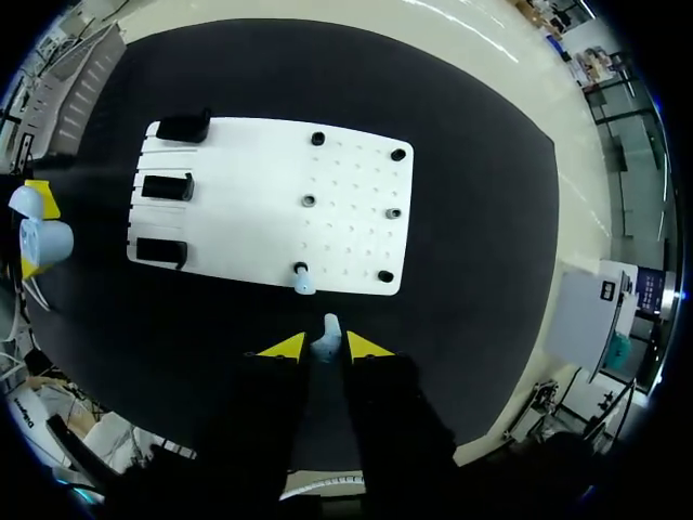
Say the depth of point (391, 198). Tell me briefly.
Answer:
In camera coordinates, point (391, 198) has a depth of 21.4 centimetres.
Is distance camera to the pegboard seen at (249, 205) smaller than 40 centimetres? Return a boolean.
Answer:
True
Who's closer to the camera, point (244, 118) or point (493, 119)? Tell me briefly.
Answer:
The nearer to the camera, of point (244, 118) and point (493, 119), is point (244, 118).
